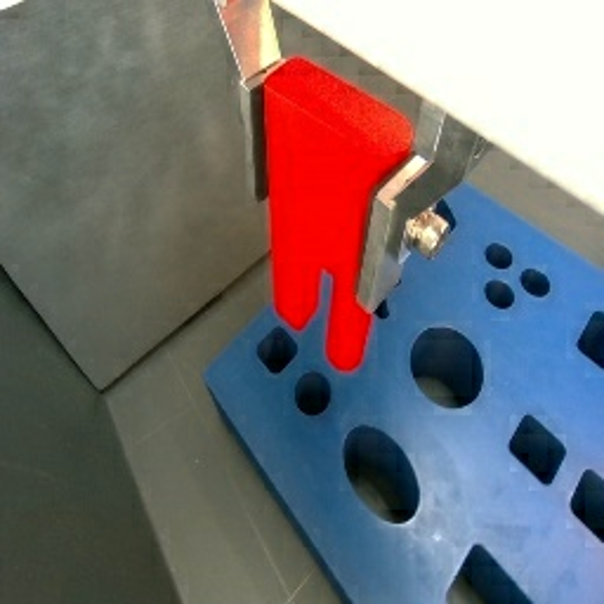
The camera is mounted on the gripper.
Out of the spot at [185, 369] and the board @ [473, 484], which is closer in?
board @ [473, 484]
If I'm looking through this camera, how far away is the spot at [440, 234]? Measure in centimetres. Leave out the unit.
10.3
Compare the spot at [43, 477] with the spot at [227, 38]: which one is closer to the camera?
spot at [227, 38]
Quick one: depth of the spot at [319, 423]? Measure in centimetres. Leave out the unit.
21.5
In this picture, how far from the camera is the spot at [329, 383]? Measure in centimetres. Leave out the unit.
22.7
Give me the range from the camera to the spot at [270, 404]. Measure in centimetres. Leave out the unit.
22.3
